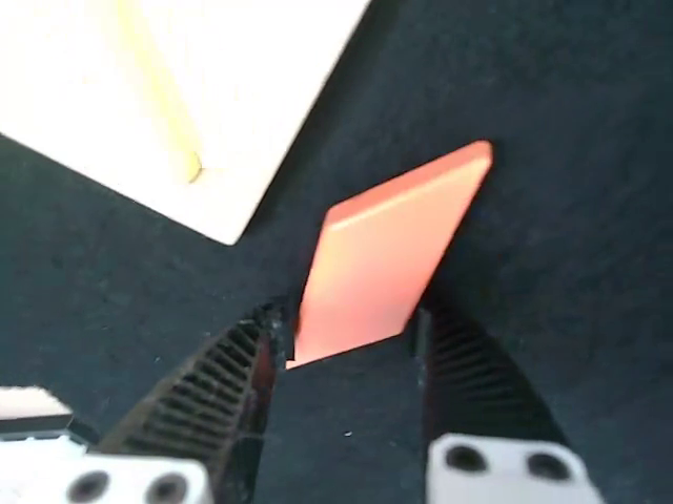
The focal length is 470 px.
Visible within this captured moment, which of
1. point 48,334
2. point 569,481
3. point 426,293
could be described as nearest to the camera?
point 569,481

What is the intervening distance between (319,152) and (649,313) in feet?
0.278

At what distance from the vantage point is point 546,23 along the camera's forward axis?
0.082 meters

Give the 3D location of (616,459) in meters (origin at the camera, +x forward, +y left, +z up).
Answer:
(0.141, -0.080, -0.062)

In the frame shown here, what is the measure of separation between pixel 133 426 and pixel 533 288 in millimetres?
90

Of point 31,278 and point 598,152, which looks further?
point 31,278

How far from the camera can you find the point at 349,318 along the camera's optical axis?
121 millimetres

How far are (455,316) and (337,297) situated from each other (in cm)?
2.9

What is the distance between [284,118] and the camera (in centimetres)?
9.3

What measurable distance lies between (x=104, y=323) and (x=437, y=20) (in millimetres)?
122

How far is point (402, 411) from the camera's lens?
0.144m

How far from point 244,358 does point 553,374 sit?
81mm

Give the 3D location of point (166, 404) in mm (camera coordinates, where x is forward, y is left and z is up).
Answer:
(91, 35, -29)

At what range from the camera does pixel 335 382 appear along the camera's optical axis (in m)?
0.142

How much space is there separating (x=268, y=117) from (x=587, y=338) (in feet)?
0.302

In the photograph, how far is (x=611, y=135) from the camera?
0.090 m

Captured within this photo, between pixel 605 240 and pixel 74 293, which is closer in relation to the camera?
pixel 605 240

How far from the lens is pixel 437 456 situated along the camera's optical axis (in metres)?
0.078

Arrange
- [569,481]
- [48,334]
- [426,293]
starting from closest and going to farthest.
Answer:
[569,481] < [426,293] < [48,334]

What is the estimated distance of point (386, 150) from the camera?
0.324 feet

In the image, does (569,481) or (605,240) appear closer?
(569,481)

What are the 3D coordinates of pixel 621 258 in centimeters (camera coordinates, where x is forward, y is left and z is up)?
(10.4, -6.0, -0.1)

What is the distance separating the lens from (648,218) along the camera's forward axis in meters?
0.098
